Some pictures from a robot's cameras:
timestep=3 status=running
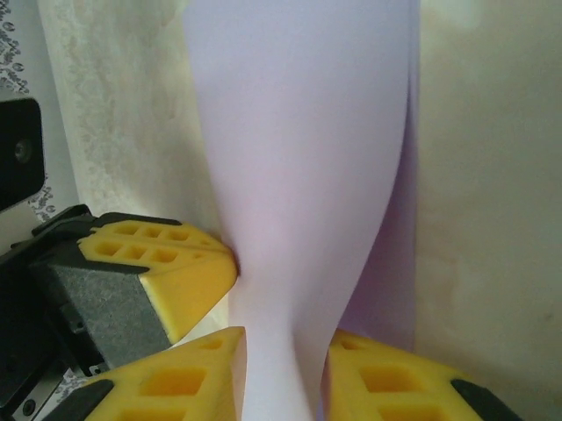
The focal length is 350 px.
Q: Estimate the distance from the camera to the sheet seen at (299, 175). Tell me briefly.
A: Its depth is about 11.2 centimeters.
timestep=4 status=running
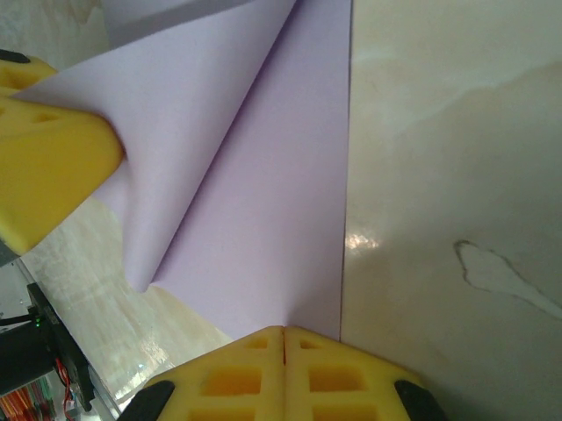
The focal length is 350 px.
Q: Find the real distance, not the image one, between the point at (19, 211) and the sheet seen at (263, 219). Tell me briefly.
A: Roughly 6.0 centimeters.
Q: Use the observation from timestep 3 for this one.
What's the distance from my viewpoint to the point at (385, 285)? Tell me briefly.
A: Looks like 9.3 centimeters.
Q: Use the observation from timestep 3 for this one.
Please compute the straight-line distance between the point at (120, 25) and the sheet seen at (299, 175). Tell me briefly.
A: My estimate is 19.6 centimeters.
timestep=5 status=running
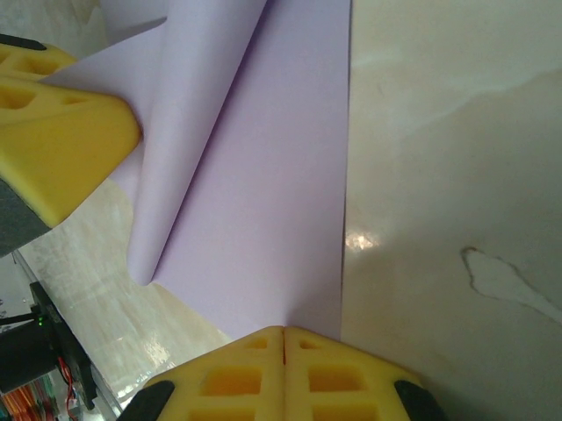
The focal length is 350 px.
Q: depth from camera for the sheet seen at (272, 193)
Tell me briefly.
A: It's roughly 8.2 centimeters from the lens.
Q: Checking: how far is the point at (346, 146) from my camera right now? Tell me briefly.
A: The point at (346, 146) sits about 6.5 centimeters away.
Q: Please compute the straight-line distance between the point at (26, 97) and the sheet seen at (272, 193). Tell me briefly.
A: About 7.2 centimeters.
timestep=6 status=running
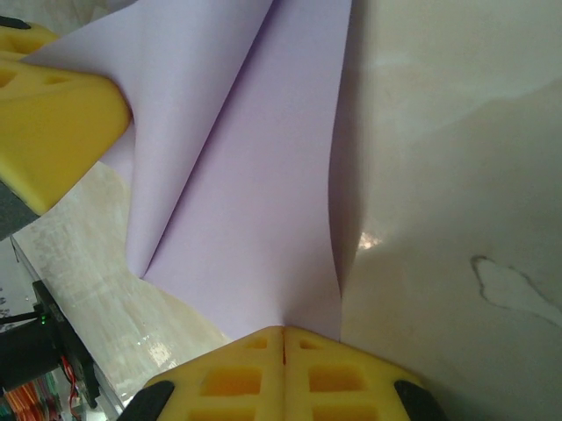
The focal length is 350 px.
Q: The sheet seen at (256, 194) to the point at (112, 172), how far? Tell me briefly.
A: Somewhere around 10.0 centimeters.
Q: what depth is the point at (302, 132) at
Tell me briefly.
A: Somewhere near 7.0 centimeters.
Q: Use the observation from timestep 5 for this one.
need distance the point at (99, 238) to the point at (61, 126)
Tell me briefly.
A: Looks like 12.6 centimeters.
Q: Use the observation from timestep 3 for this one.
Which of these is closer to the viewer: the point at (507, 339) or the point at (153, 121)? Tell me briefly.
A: The point at (507, 339) is closer to the camera.
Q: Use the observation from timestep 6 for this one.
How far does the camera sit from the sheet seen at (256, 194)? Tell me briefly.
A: 8.6 centimeters or so.
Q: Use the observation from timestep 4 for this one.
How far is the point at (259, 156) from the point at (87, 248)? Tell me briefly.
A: About 18.3 centimeters, straight-line.
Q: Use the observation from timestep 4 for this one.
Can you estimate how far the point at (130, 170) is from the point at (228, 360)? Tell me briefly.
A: ~6.1 centimeters
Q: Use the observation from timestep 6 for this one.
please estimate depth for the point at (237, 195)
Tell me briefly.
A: Roughly 9.1 centimeters from the viewpoint.
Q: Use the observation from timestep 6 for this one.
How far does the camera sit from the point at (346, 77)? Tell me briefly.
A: Maybe 6.1 centimeters.
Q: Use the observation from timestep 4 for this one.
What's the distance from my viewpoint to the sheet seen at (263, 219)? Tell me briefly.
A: 8.7 centimeters.
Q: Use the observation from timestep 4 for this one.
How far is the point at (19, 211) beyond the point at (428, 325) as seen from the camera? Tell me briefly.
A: Something like 2.1 centimeters.
